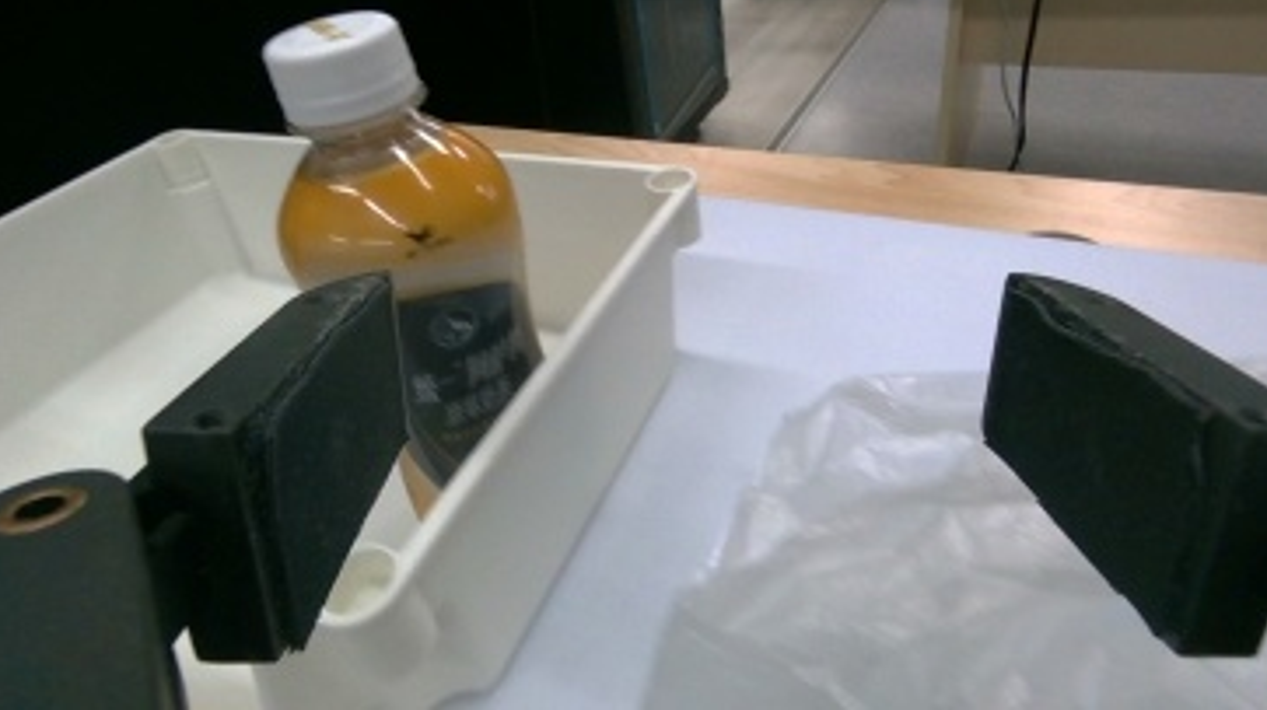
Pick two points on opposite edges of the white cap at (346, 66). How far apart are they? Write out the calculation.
Real size ≈ 2.9 cm
Edge pixels: (275, 87), (406, 50)
Apparent size = √((406 - 275)² + (87 - 50)²) = 136 px
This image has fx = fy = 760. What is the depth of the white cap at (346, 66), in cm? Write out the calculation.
Depth = focal length × real size / apparent size = 760 × 2.9 / 136 = 16.2 cm
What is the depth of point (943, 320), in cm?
31.3
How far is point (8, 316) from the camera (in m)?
0.33
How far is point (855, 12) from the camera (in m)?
2.76
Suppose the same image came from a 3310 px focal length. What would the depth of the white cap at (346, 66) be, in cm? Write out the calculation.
Depth = focal length × real size / apparent size = 3310 × 2.9 / 136 = 70.6 cm
